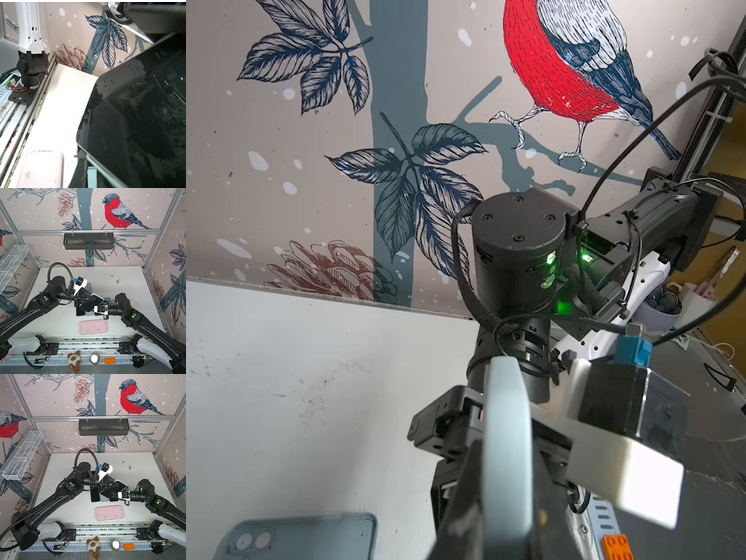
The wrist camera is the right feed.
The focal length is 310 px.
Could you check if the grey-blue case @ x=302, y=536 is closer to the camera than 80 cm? Yes.
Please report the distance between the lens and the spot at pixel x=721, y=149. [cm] 58
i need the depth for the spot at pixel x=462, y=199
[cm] 62
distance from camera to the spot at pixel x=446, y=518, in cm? 7
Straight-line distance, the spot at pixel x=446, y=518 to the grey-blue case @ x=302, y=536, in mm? 420
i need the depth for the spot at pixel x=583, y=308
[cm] 25
